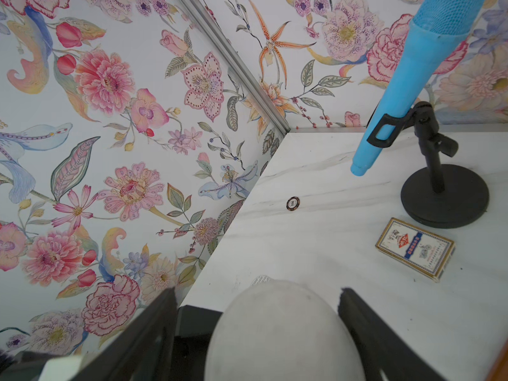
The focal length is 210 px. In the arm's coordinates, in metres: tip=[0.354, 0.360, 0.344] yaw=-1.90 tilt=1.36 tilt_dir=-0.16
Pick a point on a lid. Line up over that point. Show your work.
Lid: pixel (283, 330)
Going straight down, the gripper lands at: (259, 304)
Offset right in the image ~ 0.016 m
Offset up in the image ~ -0.013 m
Image right, in the arm's axes = (cos(yaw), sin(yaw)) = (cos(-1.90), sin(-1.90)) = (-0.323, -0.946)
Image up, in the arm's axes = (-sin(yaw), cos(yaw)) = (0.946, -0.323)
Move = offset right * image right + offset up * image up = 0.016 * (-0.323, -0.946) + (-0.013) * (0.946, -0.323) = (-0.017, -0.011) m
New position = tip + move = (0.354, 0.360) + (-0.017, -0.011) = (0.337, 0.349) m
Distance to move = sqrt((-0.017)**2 + (-0.011)**2) = 0.02025 m
Lined up before moving (within 0.02 m)? 0.02025 >= 0.02, so no
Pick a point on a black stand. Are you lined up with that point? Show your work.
Black stand: pixel (445, 197)
Going straight down, the gripper lands at: (259, 304)
Offset right in the image ~ 0.150 m
Offset up in the image ~ 0.208 m
Image right, in the arm's axes = (cos(yaw), sin(yaw)) = (cos(-1.90), sin(-1.90)) = (-0.323, -0.946)
Image up, in the arm's axes = (-sin(yaw), cos(yaw)) = (0.946, -0.323)
Move = offset right * image right + offset up * image up = 0.150 * (-0.323, -0.946) + 0.208 * (0.946, -0.323) = (0.148, -0.209) m
New position = tip + move = (0.354, 0.360) + (0.148, -0.209) = (0.502, 0.151) m
Distance to move = sqrt(0.148**2 + (-0.209)**2) = 0.256 m
Lined up (within 0.02 m)? 0.256 >= 0.02, so no
